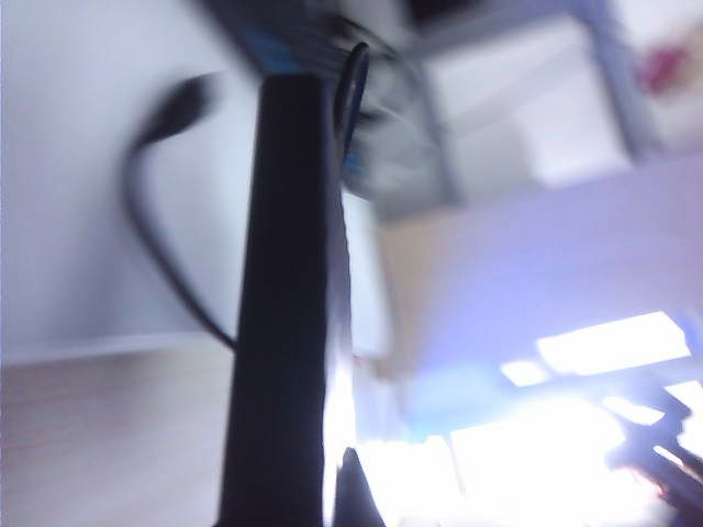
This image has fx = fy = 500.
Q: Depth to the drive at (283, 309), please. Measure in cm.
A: 8.0 cm
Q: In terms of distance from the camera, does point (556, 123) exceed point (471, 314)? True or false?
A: True
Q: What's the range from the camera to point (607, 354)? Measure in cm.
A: 63.3 cm
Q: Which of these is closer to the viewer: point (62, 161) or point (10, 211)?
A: Point (10, 211)
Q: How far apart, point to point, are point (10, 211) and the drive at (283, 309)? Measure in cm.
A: 8.6 cm
